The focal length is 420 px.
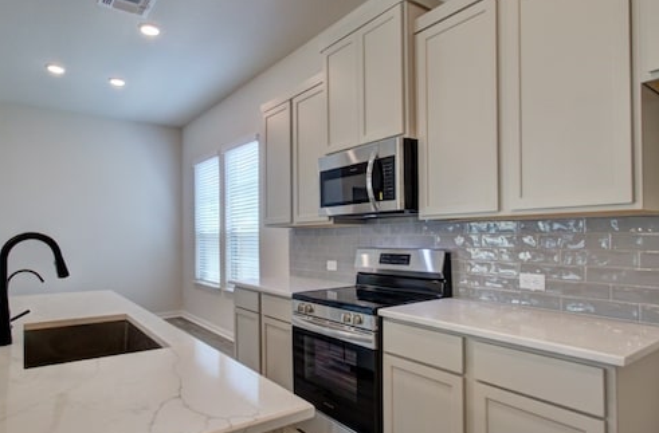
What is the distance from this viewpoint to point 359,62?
104 inches

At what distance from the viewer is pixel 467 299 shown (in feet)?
7.90

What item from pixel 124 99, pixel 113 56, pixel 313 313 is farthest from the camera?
pixel 124 99

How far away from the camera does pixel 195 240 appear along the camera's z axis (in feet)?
19.6

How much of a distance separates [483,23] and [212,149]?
405cm

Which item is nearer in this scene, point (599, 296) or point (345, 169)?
point (599, 296)

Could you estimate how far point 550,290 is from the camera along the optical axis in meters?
2.09

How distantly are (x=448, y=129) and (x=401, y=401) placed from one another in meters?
1.38

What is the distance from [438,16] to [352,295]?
1.63 meters

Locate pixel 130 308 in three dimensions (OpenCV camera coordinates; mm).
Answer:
(-1024, 476, 2062)

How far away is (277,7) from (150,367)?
9.21 feet

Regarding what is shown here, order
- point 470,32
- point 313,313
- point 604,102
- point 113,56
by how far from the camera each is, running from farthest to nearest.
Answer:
point 113,56 > point 313,313 > point 470,32 > point 604,102

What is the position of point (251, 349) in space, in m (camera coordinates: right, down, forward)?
(-0.62, 1.05, 3.24)

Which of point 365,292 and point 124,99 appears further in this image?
point 124,99

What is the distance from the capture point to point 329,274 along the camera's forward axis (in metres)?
3.42

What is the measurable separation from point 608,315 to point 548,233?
43cm

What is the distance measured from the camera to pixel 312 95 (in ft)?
10.4

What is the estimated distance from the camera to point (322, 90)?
3.03 meters

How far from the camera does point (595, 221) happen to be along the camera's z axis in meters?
1.97

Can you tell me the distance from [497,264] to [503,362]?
0.74 m

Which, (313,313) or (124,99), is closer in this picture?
(313,313)

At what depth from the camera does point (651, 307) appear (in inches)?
71.4

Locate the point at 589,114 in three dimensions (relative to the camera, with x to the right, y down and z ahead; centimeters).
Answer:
(101, -40, 174)
